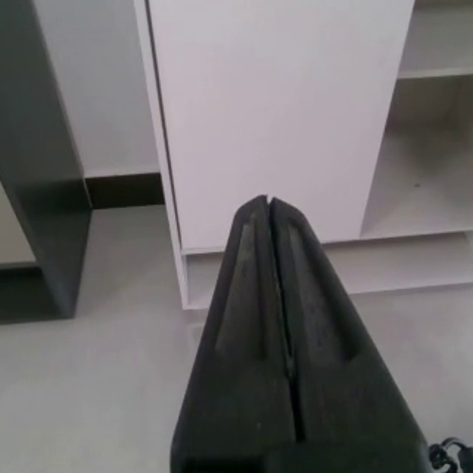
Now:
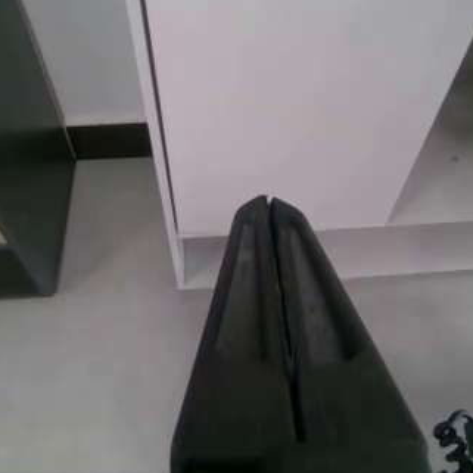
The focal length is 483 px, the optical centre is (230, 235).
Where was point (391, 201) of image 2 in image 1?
[360, 213]
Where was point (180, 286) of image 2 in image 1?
[184, 306]
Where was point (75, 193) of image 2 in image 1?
[91, 236]
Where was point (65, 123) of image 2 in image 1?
[84, 174]
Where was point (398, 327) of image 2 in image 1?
[382, 336]
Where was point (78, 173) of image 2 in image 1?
[94, 220]
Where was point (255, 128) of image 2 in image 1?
[241, 149]
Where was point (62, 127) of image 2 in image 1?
[82, 178]
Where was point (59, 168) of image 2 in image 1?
[79, 216]
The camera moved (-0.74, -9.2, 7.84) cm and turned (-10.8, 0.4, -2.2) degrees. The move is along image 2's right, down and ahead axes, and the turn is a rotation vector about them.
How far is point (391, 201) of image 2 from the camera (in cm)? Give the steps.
Same point in image 1: (360, 213)
Lens distortion: small
Corrected for the turn = (360, 213) rotated by (10.8, -0.4, 2.2) degrees = (362, 125)
Shift in y = 125 − 201 = -76 px
Pixels from centre = 125 − 235 = -110 px
Depth = (focal length × move down − pixels from centre × move ahead) ÷ shift = (483 × (-9.2) − (-110) × 7.84) ÷ (-76) = (-4443.6 − (-862.4)) ÷ (-76) = -3581.2 ÷ (-76) = 47.1 cm
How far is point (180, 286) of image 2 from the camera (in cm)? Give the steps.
Same point in image 1: (184, 306)
Lens distortion: small
Corrected for the turn = (184, 306) rotated by (10.8, -0.4, 2.2) degrees = (180, 213)
Shift in y = 213 − 286 = -73 px
Pixels from centre = 213 − 235 = -22 px
Depth = (focal length × move down − pixels from centre × move ahead) ÷ shift = (483 × (-9.2) − (-22) × 7.84) ÷ (-73) = (-4443.6 − (-172.48)) ÷ (-73) = -4271.12 ÷ (-73) = 58.5 cm
